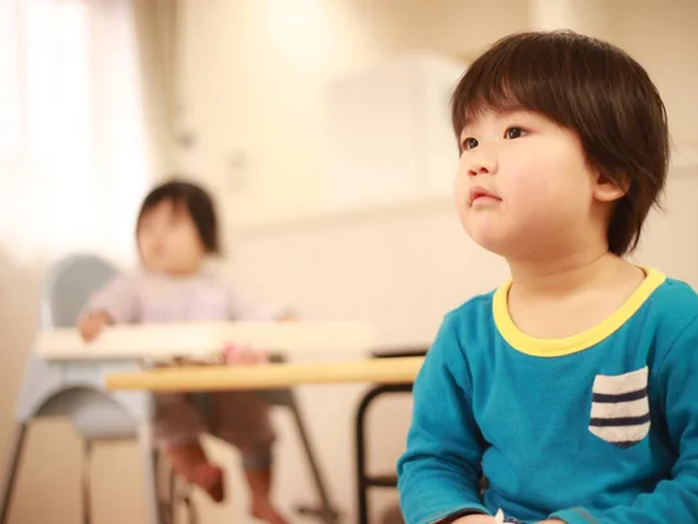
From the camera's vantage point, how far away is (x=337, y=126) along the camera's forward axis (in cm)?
140

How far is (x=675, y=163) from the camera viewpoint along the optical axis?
852mm

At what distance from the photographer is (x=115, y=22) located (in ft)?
4.87

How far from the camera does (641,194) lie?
61 centimetres

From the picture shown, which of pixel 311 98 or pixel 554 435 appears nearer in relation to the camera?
pixel 554 435

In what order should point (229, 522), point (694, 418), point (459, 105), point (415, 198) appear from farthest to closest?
point (229, 522) → point (415, 198) → point (459, 105) → point (694, 418)

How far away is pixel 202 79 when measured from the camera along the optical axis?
1.57m

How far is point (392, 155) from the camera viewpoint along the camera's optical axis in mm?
1311

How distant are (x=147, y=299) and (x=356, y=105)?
1.64ft

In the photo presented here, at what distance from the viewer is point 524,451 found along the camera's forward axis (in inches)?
22.7

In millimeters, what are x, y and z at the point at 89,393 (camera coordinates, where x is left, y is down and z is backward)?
(436, 221, -1311)

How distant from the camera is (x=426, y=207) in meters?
1.12

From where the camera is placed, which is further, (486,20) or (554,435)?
(486,20)

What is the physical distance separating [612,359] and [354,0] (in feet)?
3.56

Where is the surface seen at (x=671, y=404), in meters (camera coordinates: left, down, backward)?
(-0.23, 0.10, -0.54)

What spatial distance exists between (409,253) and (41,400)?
688 mm

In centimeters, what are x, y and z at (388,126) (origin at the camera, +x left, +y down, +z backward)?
(-7, -23, -133)

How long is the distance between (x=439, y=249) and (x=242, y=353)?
374mm

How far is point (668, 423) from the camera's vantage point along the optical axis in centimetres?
55

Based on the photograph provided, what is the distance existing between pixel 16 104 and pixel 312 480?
2.84 feet

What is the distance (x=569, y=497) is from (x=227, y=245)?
37.9 inches

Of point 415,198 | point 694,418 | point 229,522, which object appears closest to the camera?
point 694,418

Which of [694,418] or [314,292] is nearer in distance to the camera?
[694,418]
